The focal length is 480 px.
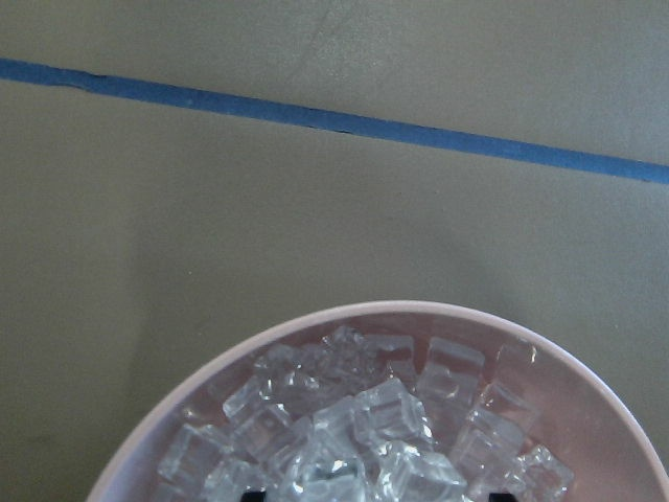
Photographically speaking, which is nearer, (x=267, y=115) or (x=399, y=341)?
(x=399, y=341)

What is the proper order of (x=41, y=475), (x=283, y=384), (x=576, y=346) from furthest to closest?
(x=576, y=346) > (x=41, y=475) > (x=283, y=384)

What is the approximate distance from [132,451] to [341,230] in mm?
143

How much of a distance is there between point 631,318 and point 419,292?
122mm

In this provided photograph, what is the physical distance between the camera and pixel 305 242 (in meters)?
0.247

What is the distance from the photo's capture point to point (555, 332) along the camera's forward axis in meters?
0.262

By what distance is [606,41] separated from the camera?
269 millimetres

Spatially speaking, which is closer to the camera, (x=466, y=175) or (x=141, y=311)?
(x=141, y=311)

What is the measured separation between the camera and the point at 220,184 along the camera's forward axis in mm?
242

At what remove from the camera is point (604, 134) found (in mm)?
268

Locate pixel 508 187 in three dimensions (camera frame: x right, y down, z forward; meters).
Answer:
(0.093, -0.033, 0.260)

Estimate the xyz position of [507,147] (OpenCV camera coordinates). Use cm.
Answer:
(9.2, -5.5, 26.0)

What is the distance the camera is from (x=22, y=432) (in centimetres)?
22.8

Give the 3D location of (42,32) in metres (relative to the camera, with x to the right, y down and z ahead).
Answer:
(-0.142, -0.105, 0.234)

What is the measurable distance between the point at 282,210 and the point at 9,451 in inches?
6.80

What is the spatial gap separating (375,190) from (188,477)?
0.511ft

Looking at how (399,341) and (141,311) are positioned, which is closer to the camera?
(399,341)

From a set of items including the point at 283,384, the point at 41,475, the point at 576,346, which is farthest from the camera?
the point at 576,346

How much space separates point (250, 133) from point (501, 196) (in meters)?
0.136

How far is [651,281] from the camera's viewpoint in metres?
0.269

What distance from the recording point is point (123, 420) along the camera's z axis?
23.4 cm

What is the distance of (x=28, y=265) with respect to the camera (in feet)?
0.756

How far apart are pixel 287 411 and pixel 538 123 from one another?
19.8 cm
